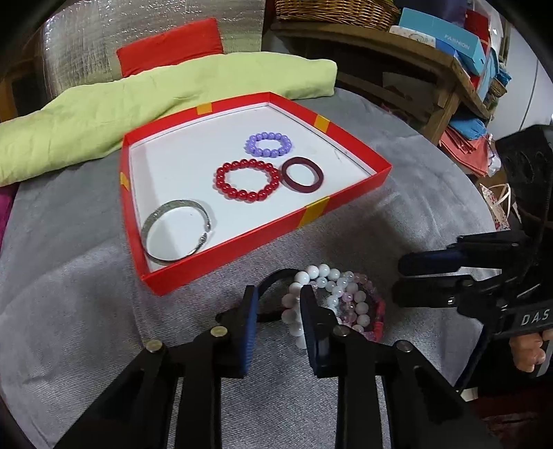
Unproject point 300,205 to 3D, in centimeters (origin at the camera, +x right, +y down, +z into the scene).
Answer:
(2.2, -2.9, 19.3)

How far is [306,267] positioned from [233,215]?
0.08 m

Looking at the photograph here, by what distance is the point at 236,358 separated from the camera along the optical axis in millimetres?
64

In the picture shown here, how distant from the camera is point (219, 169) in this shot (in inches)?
7.98

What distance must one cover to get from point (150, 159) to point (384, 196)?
0.29 m

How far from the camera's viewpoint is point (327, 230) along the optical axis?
0.18 metres

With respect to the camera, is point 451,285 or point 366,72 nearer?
point 451,285

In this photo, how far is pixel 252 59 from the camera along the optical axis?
1.150 feet

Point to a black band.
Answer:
[276, 276]

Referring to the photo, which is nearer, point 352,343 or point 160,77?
point 352,343

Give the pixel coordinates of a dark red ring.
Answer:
(301, 174)

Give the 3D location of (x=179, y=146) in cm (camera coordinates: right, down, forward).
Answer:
(-12.9, -12.1, 24.6)

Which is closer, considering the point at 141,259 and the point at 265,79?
the point at 141,259

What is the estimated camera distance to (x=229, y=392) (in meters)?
0.10

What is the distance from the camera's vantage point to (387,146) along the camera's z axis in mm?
309

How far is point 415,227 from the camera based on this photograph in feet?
0.64

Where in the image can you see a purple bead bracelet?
(269, 143)

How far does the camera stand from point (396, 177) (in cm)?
24.9

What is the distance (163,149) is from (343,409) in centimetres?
31.4

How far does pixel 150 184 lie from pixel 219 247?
14.0cm
